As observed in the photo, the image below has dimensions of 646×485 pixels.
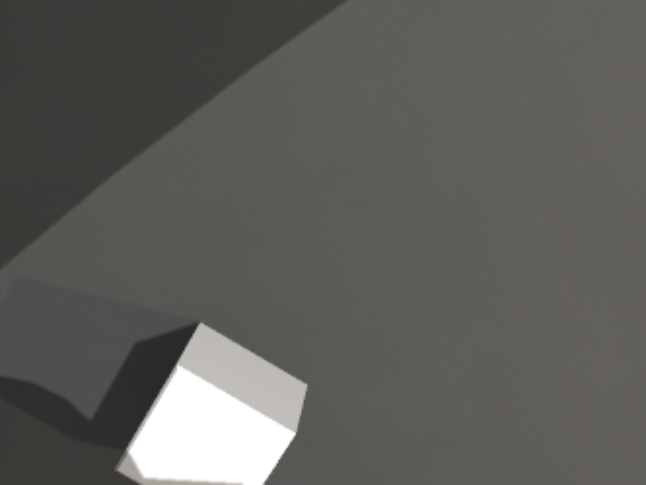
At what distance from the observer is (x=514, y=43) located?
21.3cm

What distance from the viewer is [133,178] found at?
224mm

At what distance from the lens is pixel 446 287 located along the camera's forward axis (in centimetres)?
22.5

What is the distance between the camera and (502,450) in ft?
0.765

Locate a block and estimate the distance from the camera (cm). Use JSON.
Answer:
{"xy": [215, 429], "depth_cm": 20.9}

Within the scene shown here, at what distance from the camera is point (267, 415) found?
0.208 meters

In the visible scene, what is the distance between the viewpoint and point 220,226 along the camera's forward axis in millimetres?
226

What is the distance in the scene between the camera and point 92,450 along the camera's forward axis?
24.1 cm
